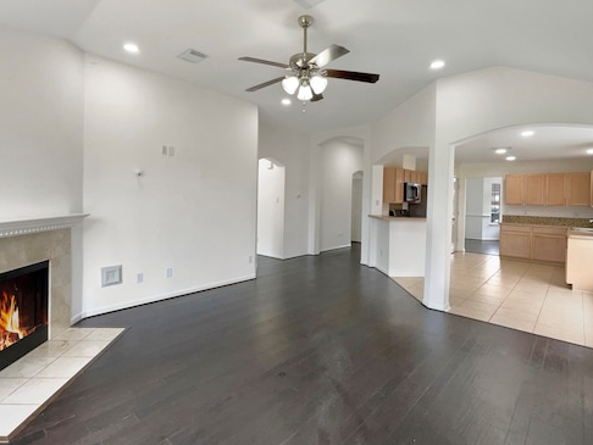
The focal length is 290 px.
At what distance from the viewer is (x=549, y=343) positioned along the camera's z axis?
332 cm

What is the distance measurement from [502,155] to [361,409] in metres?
6.95

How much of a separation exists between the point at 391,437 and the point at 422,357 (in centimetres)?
111

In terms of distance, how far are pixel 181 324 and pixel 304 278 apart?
2524 millimetres

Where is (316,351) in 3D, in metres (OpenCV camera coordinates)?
(0.17, 1.21, 2.92)

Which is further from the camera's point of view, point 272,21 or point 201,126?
point 201,126

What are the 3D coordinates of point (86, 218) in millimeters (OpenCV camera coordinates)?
(-2493, -56, 3292)

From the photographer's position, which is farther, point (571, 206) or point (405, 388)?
point (571, 206)

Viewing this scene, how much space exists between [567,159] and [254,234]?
764cm

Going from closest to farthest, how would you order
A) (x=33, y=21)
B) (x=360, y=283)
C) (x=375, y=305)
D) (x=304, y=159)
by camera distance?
(x=33, y=21)
(x=375, y=305)
(x=360, y=283)
(x=304, y=159)

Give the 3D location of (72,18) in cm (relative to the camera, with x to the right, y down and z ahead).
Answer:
(-204, -185, 238)

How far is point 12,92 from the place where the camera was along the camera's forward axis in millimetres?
2361

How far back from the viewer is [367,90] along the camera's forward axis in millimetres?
4241

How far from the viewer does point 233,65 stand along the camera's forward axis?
3.39 metres

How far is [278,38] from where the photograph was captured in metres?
2.75

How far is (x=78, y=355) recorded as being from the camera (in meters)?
2.63

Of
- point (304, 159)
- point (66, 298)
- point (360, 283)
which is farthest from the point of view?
point (304, 159)

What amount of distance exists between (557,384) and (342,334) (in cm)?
174

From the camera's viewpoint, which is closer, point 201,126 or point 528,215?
point 201,126

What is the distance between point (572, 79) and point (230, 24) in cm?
345

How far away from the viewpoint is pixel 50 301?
9.46 ft

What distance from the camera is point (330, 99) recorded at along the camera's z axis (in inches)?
183

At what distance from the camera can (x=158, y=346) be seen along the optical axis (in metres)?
2.86
